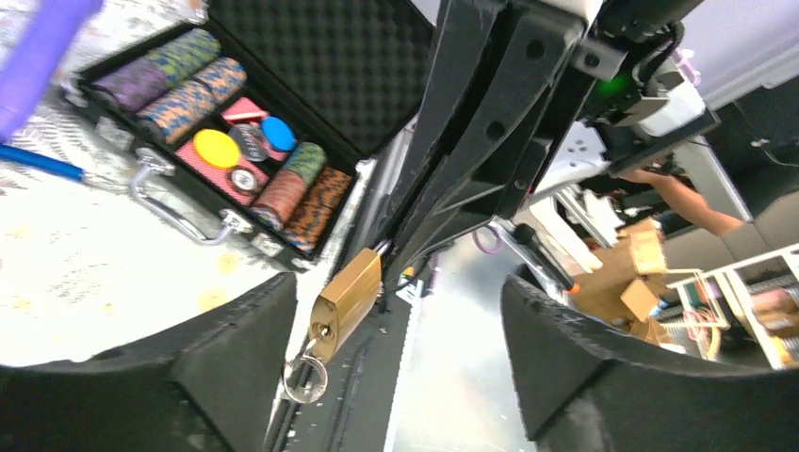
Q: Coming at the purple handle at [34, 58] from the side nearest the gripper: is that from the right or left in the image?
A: right
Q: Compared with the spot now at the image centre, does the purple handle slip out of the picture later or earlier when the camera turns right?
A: earlier
